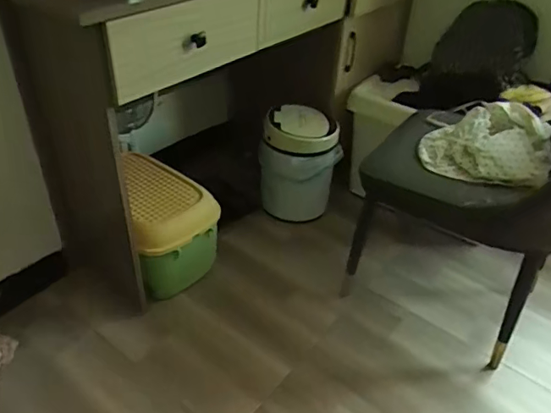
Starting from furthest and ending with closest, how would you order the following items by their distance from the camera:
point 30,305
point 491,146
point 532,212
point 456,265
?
point 456,265, point 30,305, point 491,146, point 532,212

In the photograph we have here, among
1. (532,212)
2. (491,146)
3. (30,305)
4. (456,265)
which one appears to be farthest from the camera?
(456,265)

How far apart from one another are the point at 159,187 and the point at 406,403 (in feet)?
2.694

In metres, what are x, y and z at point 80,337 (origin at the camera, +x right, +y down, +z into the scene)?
(-0.519, 0.349, 1.293)

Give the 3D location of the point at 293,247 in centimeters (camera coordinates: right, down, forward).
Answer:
(5.4, 12.6, 150.8)

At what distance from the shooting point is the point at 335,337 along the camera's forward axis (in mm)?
1288

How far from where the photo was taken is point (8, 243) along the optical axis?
1213 mm

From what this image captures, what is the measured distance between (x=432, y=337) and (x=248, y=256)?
22.77 inches

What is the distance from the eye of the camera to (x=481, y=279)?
1.431m

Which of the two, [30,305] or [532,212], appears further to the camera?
[30,305]

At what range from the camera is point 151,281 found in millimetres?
1297

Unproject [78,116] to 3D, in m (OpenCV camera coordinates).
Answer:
(-0.459, -0.210, 1.129)

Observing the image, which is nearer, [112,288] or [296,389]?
[296,389]

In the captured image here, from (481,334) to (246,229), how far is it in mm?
744

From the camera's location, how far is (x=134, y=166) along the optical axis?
4.442 ft

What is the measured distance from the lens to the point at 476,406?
1.127m

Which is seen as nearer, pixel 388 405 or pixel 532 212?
pixel 532 212

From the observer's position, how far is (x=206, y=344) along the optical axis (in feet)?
4.314

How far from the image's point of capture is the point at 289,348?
128.6cm

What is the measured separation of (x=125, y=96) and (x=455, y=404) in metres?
1.004

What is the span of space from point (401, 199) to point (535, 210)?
0.268 m

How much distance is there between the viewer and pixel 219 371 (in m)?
1.285

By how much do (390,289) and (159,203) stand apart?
70.6 centimetres
